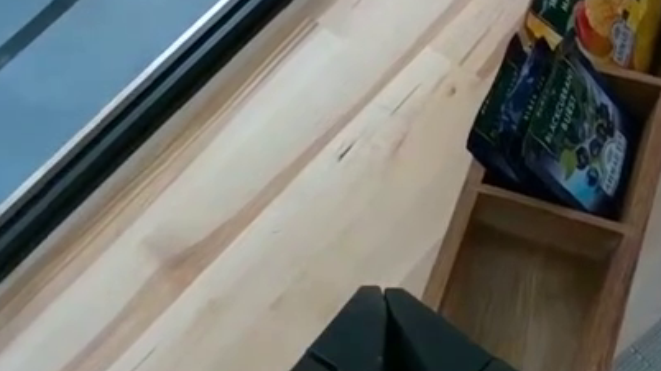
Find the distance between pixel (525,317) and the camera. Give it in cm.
26.2 cm.
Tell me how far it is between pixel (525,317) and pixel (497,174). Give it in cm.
7.8 cm.
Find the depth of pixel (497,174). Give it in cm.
24.0 cm.
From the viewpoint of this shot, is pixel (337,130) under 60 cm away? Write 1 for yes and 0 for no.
1
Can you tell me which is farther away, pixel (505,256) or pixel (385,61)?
Pixel (385,61).
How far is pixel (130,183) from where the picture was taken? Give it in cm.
34.2 cm.
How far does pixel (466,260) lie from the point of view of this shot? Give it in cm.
27.6 cm.
